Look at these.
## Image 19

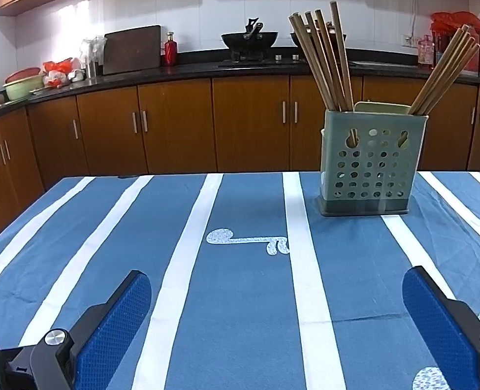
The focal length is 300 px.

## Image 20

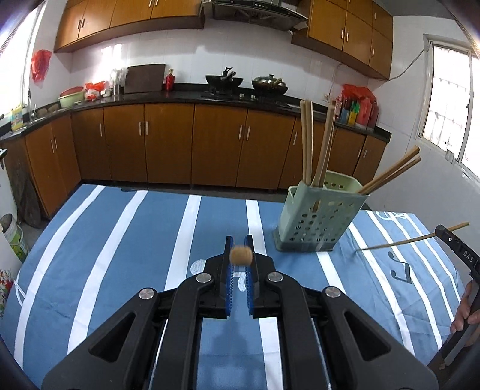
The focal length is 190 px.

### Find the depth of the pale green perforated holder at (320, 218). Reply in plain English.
The pale green perforated holder at (320, 218) sits about 0.28 m away.

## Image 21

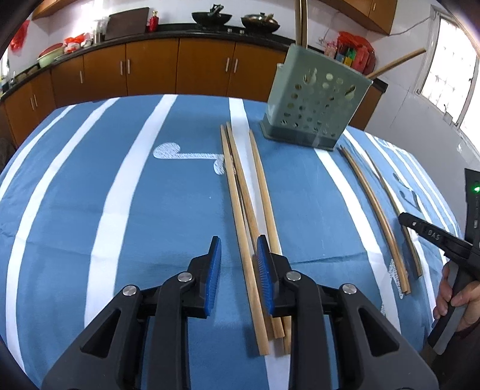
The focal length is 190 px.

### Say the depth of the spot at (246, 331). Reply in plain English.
0.10 m.

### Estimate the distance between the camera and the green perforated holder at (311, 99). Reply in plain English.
I'd estimate 0.21 m.

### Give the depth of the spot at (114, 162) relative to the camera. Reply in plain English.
Around 0.17 m.

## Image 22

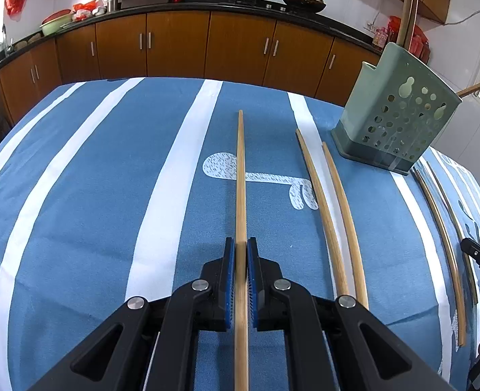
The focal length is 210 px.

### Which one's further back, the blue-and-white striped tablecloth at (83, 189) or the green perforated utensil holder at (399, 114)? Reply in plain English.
The green perforated utensil holder is more distant.

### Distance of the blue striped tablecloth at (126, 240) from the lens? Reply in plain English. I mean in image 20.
0.27 m, roughly.

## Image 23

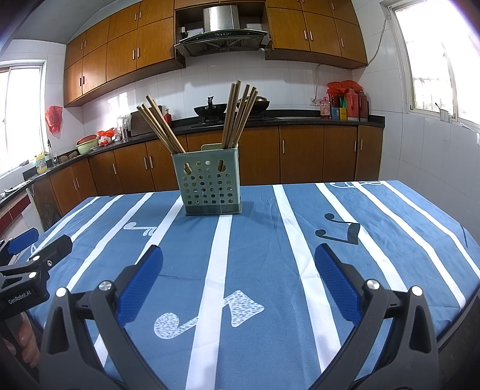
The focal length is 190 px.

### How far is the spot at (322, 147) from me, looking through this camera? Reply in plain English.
Somewhere near 1.45 m.

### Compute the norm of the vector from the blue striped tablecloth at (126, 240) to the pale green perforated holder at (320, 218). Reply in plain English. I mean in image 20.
I'd say 0.33 m.

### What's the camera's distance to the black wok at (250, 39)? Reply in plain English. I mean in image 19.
It's about 1.41 m away.

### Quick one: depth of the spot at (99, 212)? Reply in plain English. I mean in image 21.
0.13 m, roughly.

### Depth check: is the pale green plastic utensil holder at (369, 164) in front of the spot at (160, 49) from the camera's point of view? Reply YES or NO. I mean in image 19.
YES

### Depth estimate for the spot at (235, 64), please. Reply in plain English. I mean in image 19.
Maybe 1.49 m.

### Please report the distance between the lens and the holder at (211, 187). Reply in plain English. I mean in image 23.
I'd say 0.37 m.

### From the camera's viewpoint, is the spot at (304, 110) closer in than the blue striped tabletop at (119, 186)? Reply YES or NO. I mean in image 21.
NO

